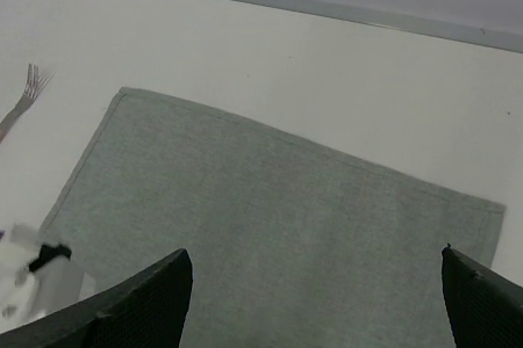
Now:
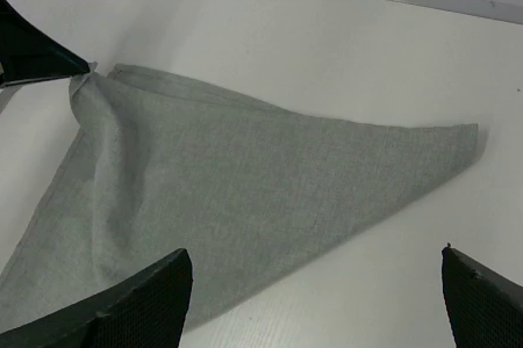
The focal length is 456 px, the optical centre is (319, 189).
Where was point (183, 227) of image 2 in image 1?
[185, 247]
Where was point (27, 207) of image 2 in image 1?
[31, 226]
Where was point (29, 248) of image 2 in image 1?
hidden
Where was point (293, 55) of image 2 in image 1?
[293, 79]
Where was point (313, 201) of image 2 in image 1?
[312, 221]
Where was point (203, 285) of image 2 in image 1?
[205, 304]
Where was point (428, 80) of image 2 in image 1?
[422, 104]
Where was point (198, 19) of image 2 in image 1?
[200, 44]
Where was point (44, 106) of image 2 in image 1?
[50, 128]
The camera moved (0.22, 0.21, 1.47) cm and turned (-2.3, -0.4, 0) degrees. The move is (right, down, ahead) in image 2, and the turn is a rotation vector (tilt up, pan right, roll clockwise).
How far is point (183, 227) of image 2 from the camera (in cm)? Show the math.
Same point in image 1: (185, 247)
Lens distortion: small
Corrected for the turn = (185, 247) rotated by (2.3, 0.4, 0) degrees = (189, 228)
Disparity in x = 189 - 183 = 6 px, too small to triangulate
Depth by eye: about 48.4 cm
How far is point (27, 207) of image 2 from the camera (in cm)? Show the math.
Same point in image 1: (31, 226)
Lens distortion: small
Corrected for the turn = (31, 226) rotated by (2.3, 0.4, 0) degrees = (36, 208)
Disparity in x = 36 - 27 = 9 px, too small to triangulate
Depth by eye: about 53.9 cm
